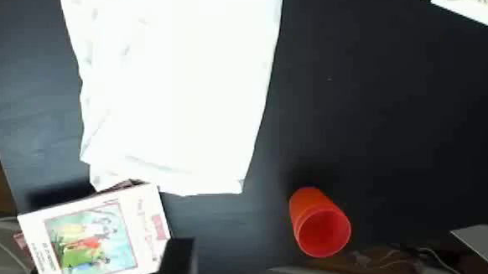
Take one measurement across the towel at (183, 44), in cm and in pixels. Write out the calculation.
Real size ≈ 26.4 cm
Opposite edges: (72, 44), (275, 44)
Size in the image = 275 − 72 = 203 px
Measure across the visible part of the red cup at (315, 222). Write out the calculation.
Real size ≈ 11.0 cm
Opposite edges: (293, 193), (338, 252)
Size in the image = √((338 − 293)² + (252 − 193)²) = 74 px
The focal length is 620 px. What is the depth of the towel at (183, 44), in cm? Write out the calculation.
Distance from the camera = focal length × real size / size in the image = 620 × 26.4 / 203 = 80.6 cm
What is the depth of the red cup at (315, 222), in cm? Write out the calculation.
Distance from the camera = focal length × real size / size in the image = 620 × 11.0 / 74 = 92.2 cm
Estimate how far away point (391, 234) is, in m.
1.008
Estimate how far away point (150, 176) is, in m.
0.870
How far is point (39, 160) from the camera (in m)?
0.862
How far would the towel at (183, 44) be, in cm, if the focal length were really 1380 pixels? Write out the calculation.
Distance from the camera = focal length × real size / size in the image = 1380 × 26.4 / 203 = 179.5 cm
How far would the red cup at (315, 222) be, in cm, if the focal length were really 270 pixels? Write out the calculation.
Distance from the camera = focal length × real size / size in the image = 270 × 11.0 / 74 = 40.1 cm
